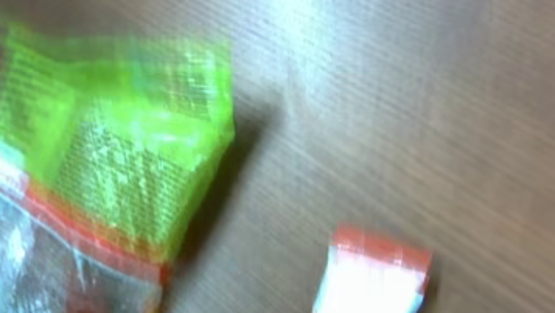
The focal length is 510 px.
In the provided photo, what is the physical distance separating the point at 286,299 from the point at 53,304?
0.094 metres

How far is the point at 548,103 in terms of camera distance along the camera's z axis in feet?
0.533

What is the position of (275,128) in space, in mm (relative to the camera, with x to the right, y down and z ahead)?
(-1, -11, 198)

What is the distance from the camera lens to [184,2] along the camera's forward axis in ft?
0.739

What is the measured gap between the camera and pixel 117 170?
0.195m

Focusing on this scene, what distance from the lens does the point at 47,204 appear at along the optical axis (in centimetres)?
20.4

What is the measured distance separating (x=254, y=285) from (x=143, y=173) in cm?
6.1

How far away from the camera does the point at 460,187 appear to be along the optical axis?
0.168 metres

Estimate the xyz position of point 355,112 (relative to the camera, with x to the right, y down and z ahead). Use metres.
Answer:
(0.027, -0.015, 0.186)

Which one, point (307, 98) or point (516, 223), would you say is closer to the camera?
point (516, 223)

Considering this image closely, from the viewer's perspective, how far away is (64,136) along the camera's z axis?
0.208m

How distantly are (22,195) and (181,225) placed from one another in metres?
0.079

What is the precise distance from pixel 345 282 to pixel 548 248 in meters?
0.062

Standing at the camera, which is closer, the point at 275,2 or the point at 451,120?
the point at 451,120

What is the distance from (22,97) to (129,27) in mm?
61

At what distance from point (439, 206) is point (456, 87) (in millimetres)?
39

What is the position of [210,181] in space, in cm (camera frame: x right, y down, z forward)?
(-2.8, 1.0, 20.6)

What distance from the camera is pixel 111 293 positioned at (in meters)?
0.190

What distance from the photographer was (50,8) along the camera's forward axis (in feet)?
0.856

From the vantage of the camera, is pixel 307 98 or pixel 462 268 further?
pixel 307 98

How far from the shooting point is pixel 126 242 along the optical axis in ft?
0.619

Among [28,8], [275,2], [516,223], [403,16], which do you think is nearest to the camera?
[516,223]

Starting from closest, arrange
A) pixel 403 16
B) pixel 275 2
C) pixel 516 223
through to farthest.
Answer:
pixel 516 223 < pixel 403 16 < pixel 275 2
